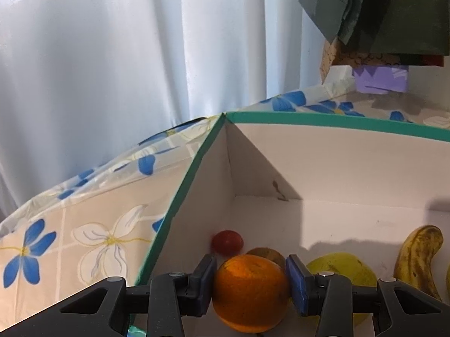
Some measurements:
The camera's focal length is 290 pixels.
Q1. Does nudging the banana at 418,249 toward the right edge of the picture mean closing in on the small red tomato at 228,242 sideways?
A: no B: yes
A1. A

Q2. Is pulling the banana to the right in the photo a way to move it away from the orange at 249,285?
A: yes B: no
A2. A

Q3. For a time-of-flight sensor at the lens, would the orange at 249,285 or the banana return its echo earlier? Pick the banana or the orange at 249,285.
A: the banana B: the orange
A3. B

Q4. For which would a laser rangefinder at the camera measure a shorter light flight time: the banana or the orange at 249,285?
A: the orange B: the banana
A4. A

